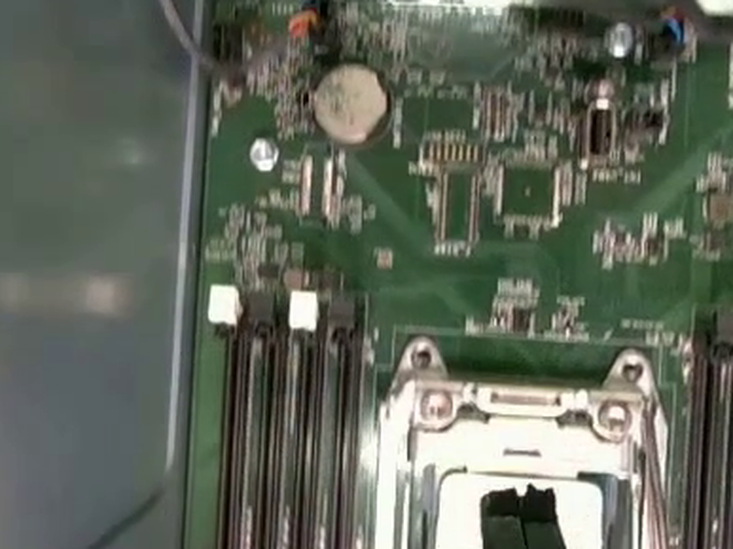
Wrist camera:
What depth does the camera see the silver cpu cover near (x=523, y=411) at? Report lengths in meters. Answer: 0.194 metres
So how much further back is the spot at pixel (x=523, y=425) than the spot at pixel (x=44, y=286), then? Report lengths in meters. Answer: 0.050 metres
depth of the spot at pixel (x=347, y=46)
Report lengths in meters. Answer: 0.202 metres
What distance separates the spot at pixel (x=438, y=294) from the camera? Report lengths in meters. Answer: 0.201 metres
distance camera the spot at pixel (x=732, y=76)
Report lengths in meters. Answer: 0.188 metres
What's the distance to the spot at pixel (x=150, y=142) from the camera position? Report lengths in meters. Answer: 0.182 metres
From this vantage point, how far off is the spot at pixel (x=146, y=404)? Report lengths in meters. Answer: 0.192 metres
